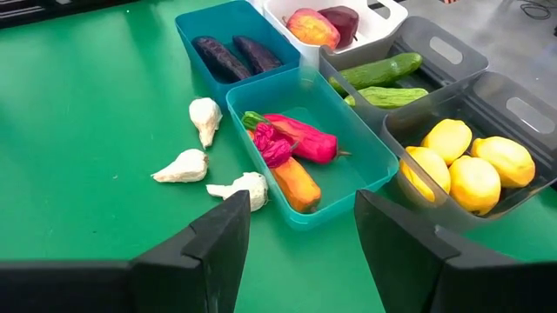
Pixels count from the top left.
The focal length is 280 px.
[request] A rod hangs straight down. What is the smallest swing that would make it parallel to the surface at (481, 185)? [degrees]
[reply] Roughly 78°.
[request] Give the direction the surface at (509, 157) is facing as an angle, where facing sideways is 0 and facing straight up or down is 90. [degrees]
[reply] Roughly 70°.
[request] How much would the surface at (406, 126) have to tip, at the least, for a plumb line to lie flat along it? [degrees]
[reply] Roughly 7°.
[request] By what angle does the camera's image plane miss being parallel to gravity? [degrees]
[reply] Roughly 54°.
